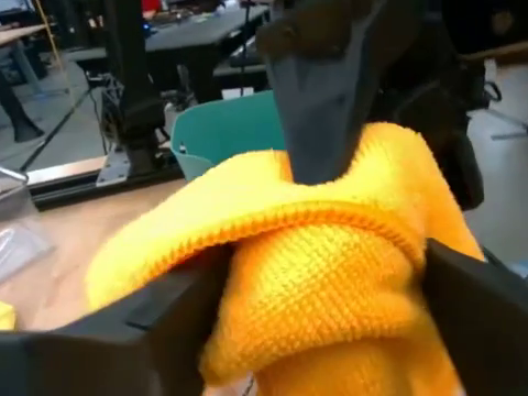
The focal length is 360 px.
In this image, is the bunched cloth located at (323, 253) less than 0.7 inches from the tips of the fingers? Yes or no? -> no
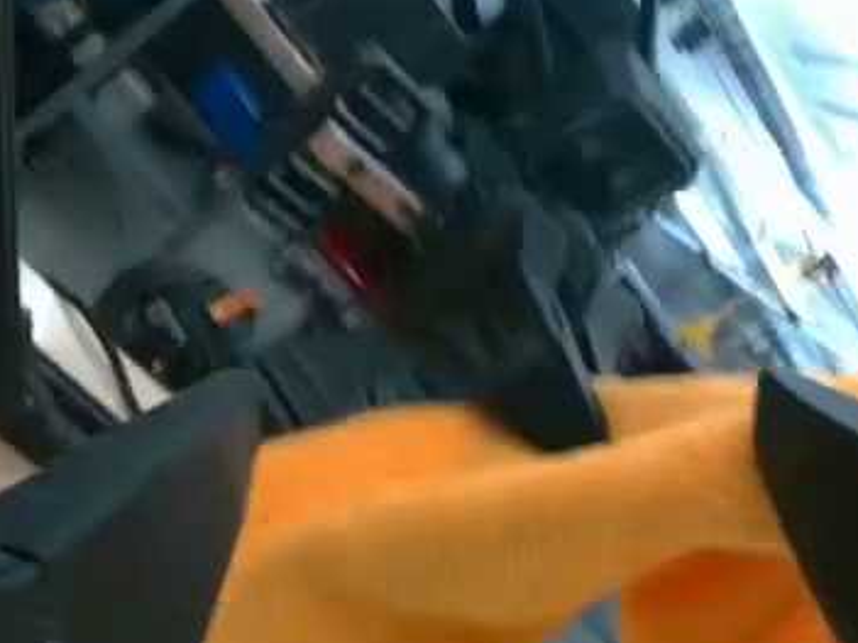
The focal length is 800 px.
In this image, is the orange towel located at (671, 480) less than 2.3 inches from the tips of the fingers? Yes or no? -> yes
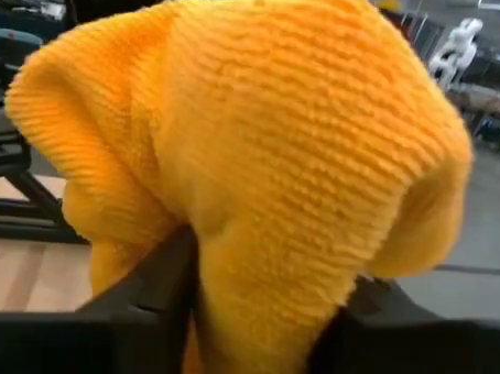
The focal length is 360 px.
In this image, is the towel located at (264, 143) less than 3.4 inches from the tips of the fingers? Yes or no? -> yes
